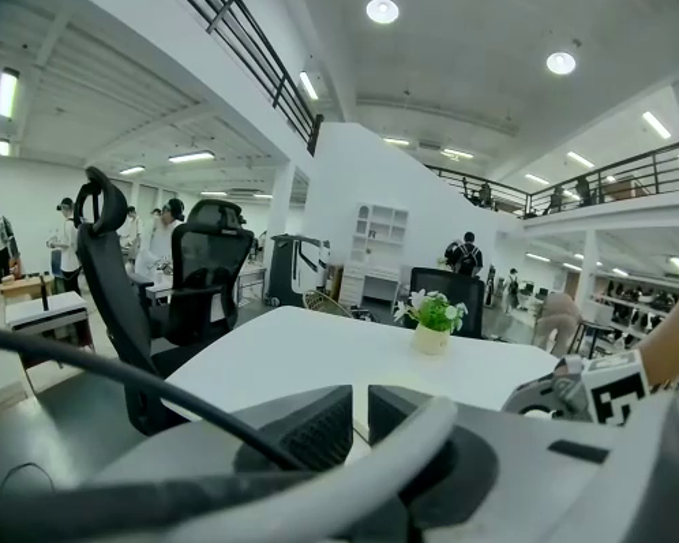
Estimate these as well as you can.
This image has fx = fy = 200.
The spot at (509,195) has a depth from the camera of 4.551 m.
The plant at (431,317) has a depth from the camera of 0.564 m.
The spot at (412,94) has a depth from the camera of 4.581 m.
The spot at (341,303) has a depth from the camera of 3.611 m.
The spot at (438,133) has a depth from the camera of 5.638 m.
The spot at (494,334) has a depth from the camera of 3.007 m.
